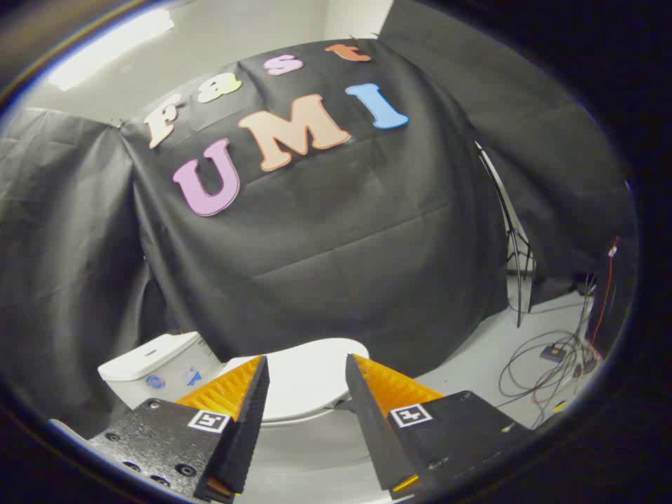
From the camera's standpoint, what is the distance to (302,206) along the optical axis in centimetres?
81.4

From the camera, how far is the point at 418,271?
32.52 inches

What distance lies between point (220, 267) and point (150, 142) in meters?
0.95

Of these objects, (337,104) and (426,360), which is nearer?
(337,104)

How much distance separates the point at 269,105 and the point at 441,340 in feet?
4.67

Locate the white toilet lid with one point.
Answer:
[306, 382]

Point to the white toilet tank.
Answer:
(159, 363)

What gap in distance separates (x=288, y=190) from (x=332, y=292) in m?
0.47

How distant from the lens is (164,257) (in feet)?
2.62

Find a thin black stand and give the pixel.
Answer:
(514,259)

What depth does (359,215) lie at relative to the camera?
81.0 centimetres

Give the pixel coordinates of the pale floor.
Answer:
(485,363)

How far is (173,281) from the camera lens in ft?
2.67

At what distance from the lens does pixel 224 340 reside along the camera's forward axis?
0.89 m

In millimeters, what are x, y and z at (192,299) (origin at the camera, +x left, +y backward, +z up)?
(655, -862, -250)

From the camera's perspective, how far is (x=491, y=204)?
2.626ft

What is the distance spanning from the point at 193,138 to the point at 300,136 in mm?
536

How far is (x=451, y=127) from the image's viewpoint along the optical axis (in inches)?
29.44

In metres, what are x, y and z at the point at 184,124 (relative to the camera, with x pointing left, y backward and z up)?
(0.736, -0.760, 0.759)

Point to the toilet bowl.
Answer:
[302, 414]

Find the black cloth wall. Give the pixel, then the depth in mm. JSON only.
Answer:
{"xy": [345, 259], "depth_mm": 828}
